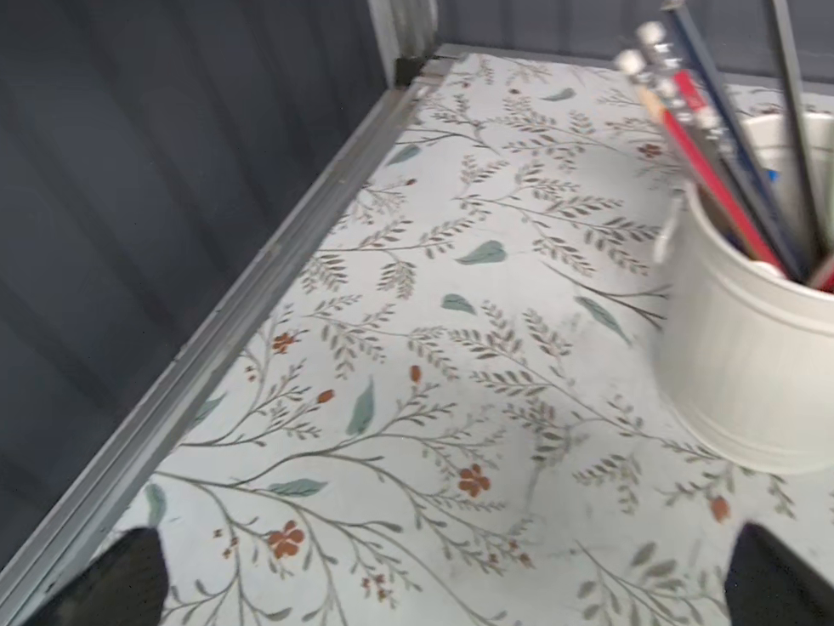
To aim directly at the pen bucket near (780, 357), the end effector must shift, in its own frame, down.
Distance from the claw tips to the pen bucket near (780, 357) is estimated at 0.161 m.
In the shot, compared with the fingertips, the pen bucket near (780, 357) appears higher.
